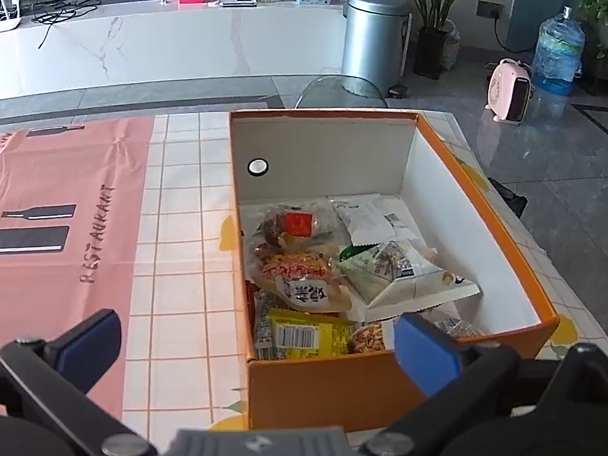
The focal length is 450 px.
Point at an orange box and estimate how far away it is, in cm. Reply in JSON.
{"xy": [314, 152], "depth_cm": 50.2}
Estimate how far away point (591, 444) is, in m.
0.047
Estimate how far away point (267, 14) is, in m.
1.738
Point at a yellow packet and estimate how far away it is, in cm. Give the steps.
Position in the image: (301, 334)
Endpoints: (273, 331), (349, 343)
Apparent size = sqrt((349 - 273)**2 + (343 - 331)**2) = 77 px
True size ~ 6.0 cm
Depth = focal length * true size / apparent size = 450 * 6.0 / 77 = 35.1 cm
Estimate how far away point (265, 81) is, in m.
1.858
